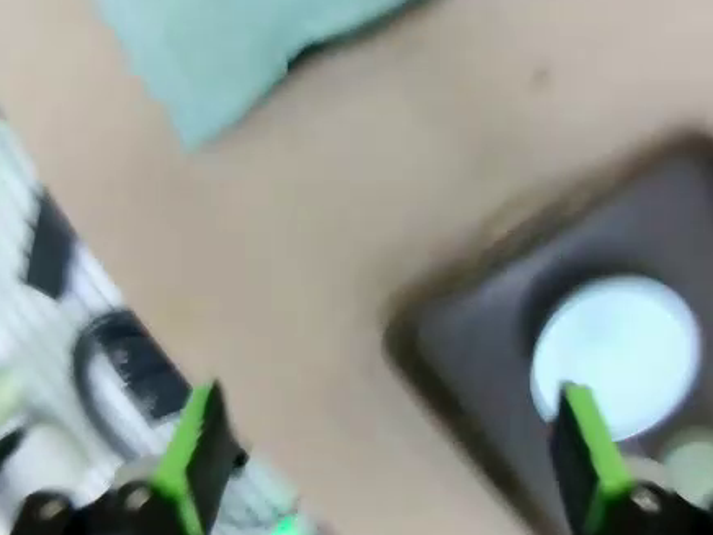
Where along the depth axis is the spot at pixel <285, 64>, counting from the camera (mm)?

365 mm

I need the actual distance from the spot at pixel <139, 368> to the spot at pixel <460, 195>, not the on-screen one. I need it in mm.

417 mm

Is the spot at pixel <638, 54> or is the spot at pixel <543, 501> the farther one from the camera?

the spot at pixel <543, 501>

Between the spot at pixel <543, 501> and the spot at pixel <285, 64>, how far is it (mm)?

404 mm

Estimate the distance that separates the spot at pixel <264, 195> and the spot at pixel <638, 54>. I need it in mm.

283 mm

the spot at pixel <460, 195> or the spot at pixel <139, 368> nearer to camera

the spot at pixel <460, 195>

